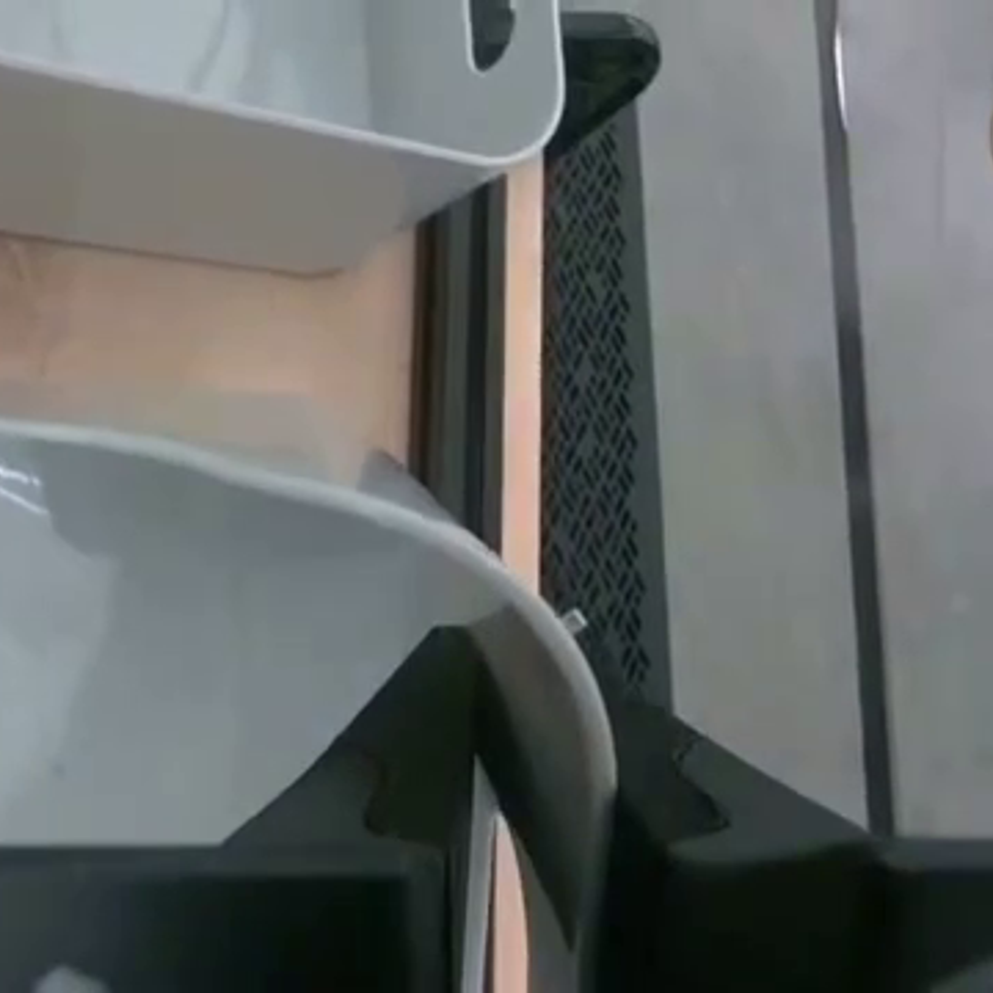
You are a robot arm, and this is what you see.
(1) Is the white bin near x=244, y=133 within a radius of 0.05 m around the gripper fingertips?
Solution: no
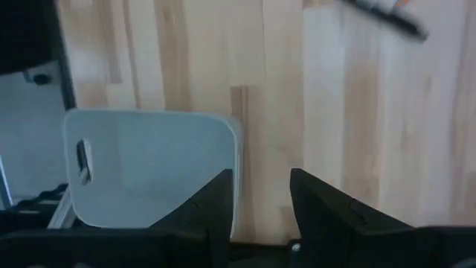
(2) Is the black pen near x=399, y=19 within a radius of 0.1 m around the gripper fingertips?
Solution: no
